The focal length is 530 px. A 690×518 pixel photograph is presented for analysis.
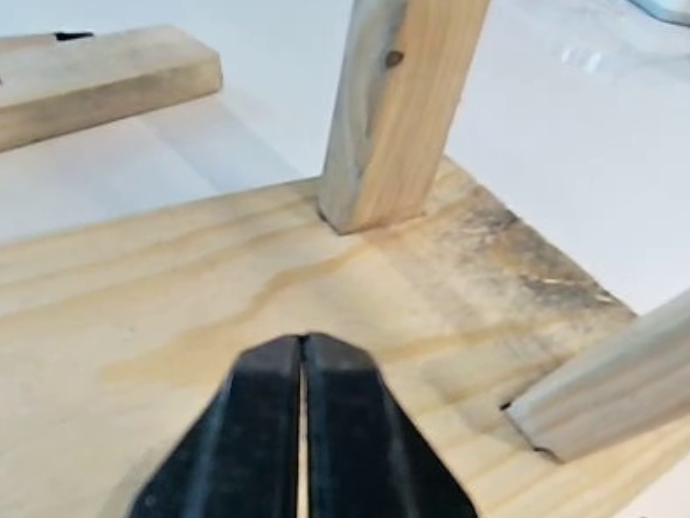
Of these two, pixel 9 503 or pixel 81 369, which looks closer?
pixel 9 503

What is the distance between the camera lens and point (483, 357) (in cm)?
14.9

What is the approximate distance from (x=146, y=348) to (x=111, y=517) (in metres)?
0.042

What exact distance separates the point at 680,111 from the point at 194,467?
430 millimetres

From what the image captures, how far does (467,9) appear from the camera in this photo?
155 millimetres

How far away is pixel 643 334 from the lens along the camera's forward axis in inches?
4.29

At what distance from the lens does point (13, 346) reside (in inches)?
4.58

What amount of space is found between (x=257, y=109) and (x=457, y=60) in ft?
0.440

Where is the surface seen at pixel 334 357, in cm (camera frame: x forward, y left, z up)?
(8.9, 0.2, -1.7)

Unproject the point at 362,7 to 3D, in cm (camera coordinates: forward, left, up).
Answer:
(15.0, -0.4, 6.4)

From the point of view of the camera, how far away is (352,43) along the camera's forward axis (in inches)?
6.16

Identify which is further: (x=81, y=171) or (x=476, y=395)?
(x=81, y=171)

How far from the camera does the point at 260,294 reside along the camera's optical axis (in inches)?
5.82

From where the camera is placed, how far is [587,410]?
118mm

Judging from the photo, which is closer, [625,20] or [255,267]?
[255,267]

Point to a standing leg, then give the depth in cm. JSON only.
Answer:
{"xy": [415, 51], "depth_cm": 15.2}

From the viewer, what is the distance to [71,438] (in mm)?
104

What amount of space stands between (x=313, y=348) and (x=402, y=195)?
9.9cm
